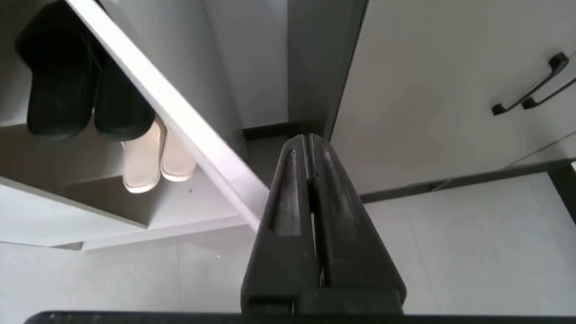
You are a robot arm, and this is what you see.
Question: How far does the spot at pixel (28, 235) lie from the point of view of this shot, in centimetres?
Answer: roughly 69.2 cm

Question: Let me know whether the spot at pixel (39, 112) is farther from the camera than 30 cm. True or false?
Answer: true

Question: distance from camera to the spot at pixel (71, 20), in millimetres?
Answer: roughly 385 mm

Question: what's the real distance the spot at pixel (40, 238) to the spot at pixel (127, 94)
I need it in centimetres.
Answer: roughly 60.7 cm

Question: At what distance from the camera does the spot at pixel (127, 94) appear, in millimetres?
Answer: roughly 403 mm

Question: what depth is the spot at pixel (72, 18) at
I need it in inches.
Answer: roughly 15.2 in

